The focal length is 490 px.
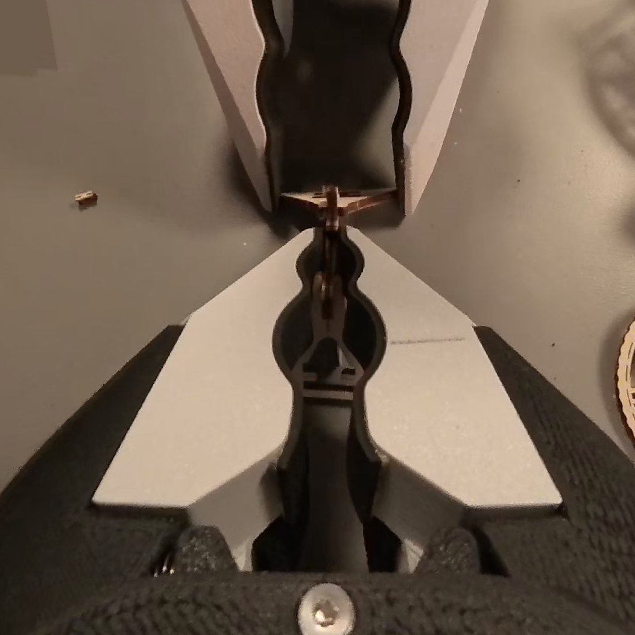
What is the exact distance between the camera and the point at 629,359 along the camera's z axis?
133 mm

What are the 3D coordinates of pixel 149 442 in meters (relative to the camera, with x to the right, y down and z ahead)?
(-0.025, 0.018, 0.076)

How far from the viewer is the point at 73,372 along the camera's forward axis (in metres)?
0.158

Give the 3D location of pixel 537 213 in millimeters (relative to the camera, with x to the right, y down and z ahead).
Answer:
(70, -34, 151)

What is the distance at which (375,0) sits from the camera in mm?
175

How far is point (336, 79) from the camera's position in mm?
169

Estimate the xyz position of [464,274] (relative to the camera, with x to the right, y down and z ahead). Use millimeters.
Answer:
(46, -14, 150)

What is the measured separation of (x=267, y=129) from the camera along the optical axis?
5.49 inches

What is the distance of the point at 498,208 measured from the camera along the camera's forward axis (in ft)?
0.501

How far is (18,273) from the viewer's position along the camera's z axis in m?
0.168

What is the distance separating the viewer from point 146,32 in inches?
7.22

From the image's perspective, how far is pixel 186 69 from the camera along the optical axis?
178 mm
